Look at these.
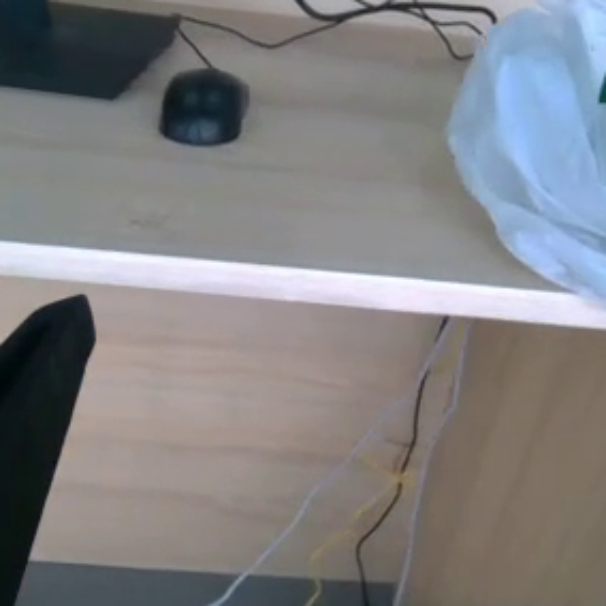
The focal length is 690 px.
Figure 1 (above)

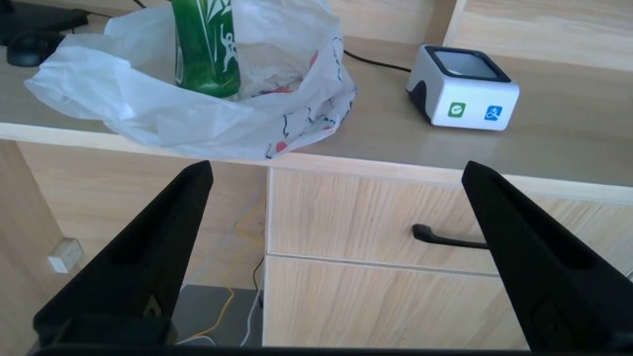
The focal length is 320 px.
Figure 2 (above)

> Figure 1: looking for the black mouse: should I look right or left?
left
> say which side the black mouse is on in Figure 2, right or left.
left
